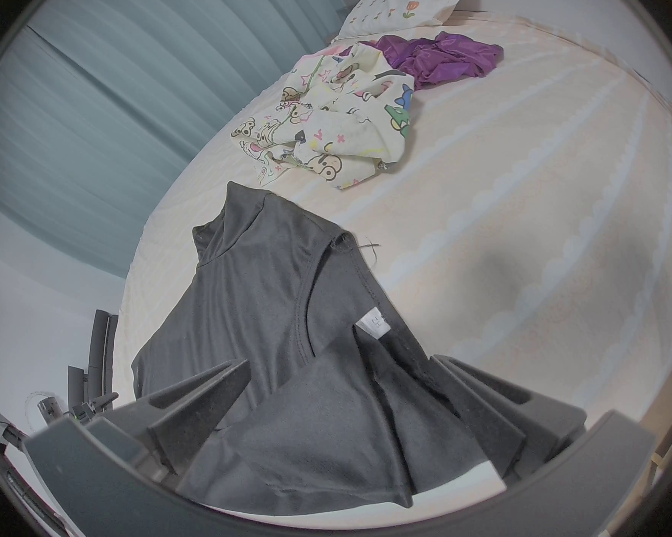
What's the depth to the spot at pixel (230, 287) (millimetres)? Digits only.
230
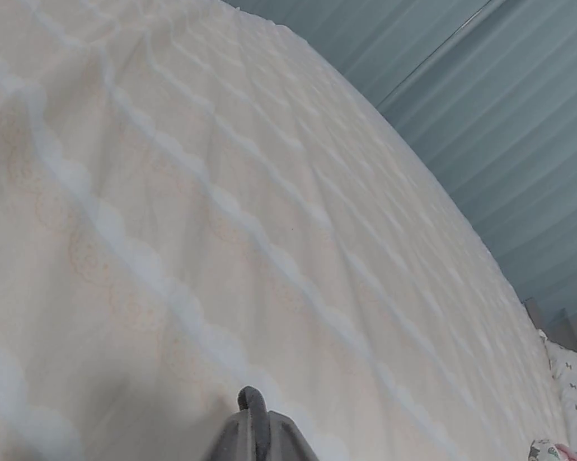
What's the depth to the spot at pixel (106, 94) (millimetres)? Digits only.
173
